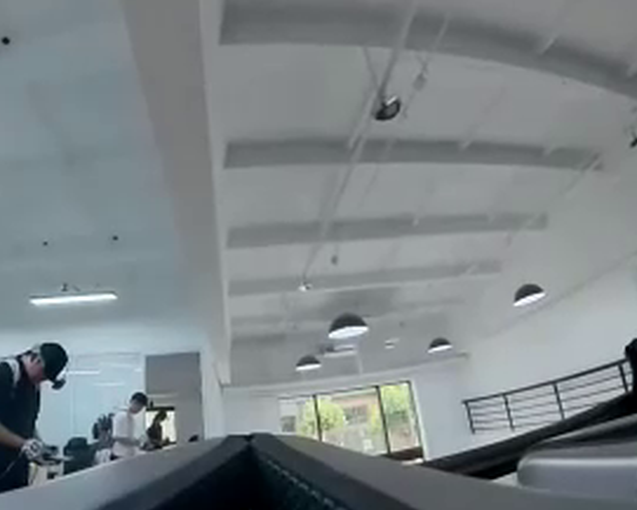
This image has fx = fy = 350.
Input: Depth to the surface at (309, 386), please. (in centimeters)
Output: About 686.7 cm
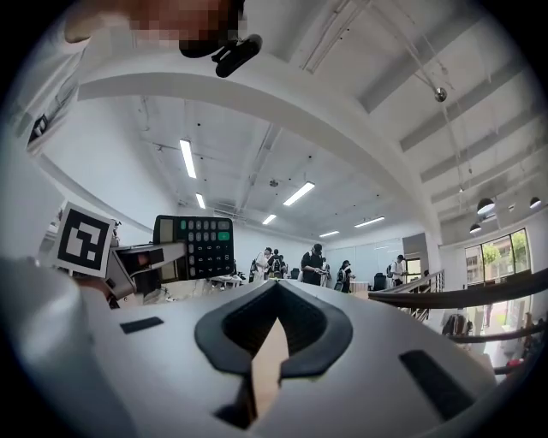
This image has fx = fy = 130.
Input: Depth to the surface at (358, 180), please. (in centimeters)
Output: About 341.7 cm
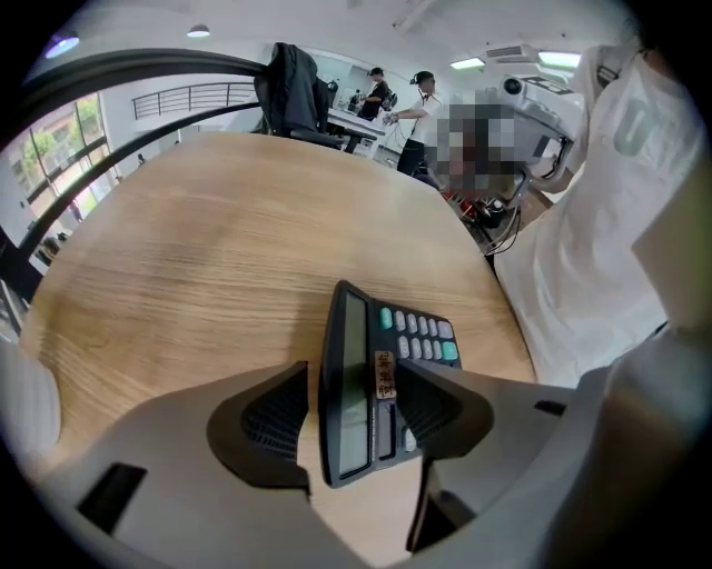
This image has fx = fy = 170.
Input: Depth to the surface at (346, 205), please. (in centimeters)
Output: About 26.4 cm
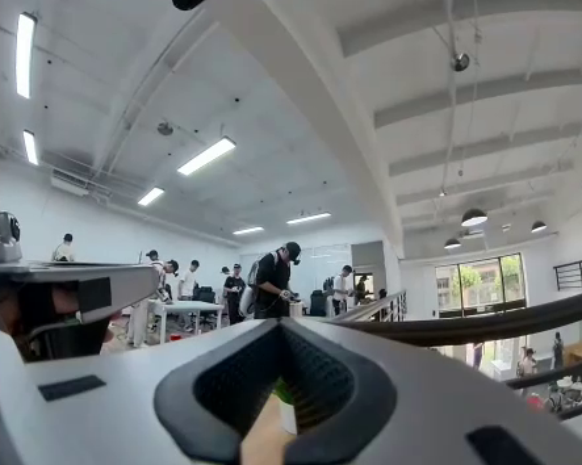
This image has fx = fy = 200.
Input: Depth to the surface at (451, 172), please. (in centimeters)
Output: About 389.0 cm
